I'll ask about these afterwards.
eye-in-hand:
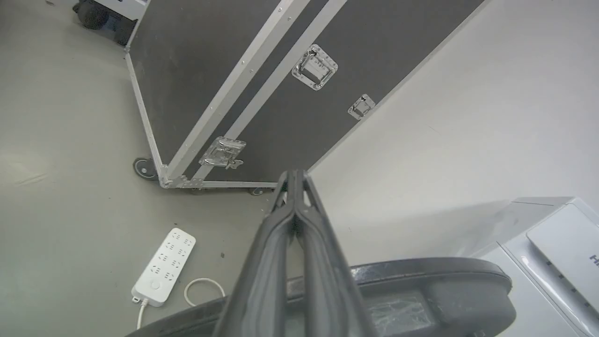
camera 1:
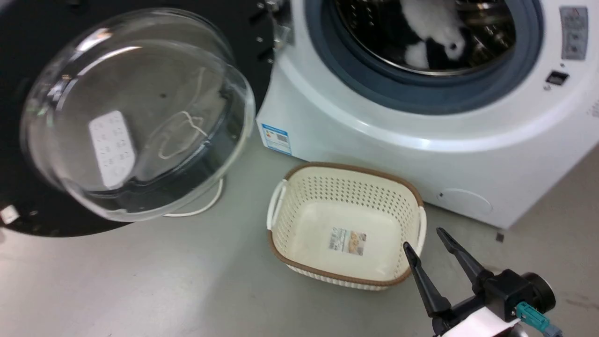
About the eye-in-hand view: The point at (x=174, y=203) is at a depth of 32.5 inches.
